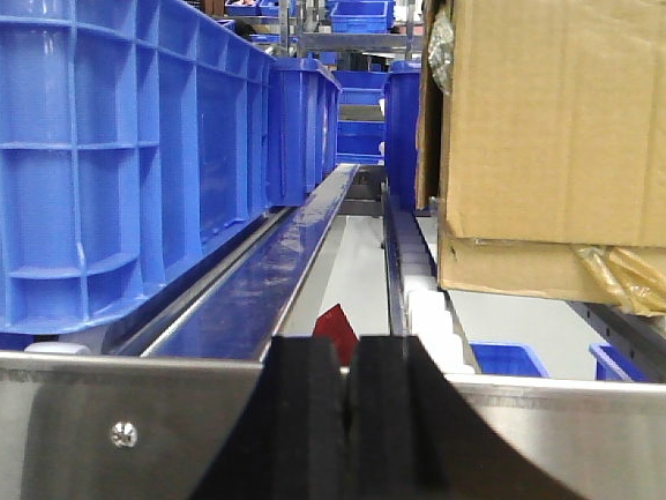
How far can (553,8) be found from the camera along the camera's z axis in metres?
0.303

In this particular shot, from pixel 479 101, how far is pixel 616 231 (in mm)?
106

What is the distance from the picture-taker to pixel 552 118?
312 mm

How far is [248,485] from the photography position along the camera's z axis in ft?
0.247

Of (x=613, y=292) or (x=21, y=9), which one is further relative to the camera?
(x=613, y=292)

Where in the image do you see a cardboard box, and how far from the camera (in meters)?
(575, 116), 0.310 meters

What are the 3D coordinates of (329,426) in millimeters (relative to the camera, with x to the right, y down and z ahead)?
(-1, 26, 87)

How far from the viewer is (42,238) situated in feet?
0.811

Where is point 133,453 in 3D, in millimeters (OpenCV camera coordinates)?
(-60, 62, 178)

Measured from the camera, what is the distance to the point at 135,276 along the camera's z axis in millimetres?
284

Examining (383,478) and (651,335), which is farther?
(651,335)

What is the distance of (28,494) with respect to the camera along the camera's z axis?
18.1 cm

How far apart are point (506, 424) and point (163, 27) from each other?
0.254 m

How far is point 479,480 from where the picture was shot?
70 millimetres

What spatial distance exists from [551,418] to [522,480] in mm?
126

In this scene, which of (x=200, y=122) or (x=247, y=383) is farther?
(x=200, y=122)

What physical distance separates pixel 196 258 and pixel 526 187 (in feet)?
0.690

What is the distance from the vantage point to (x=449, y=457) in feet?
0.247
